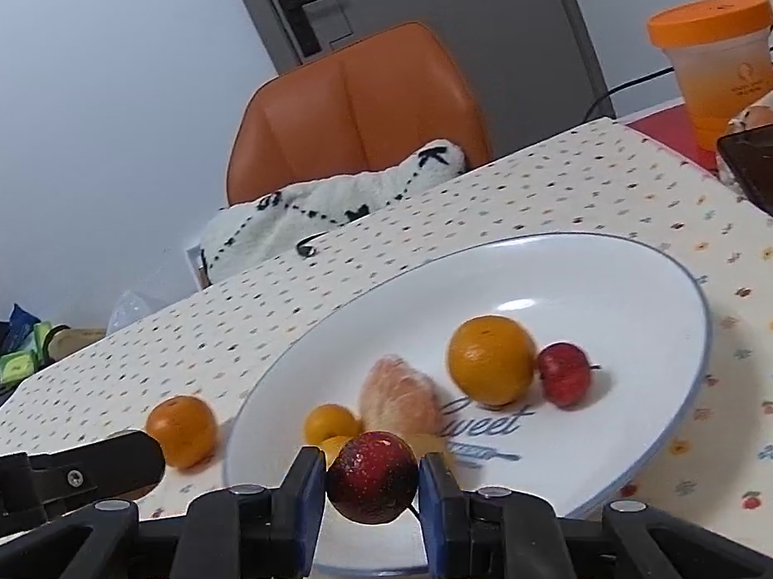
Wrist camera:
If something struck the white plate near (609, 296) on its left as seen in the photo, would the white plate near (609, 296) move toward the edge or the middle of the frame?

the edge

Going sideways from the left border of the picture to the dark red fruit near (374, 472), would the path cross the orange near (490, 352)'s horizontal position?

no

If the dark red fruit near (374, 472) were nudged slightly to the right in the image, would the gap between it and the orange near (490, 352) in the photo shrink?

yes

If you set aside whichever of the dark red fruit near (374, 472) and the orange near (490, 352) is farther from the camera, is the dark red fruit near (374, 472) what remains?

yes

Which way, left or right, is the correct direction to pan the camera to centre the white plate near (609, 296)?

right

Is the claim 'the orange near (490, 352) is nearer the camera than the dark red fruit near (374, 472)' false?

yes

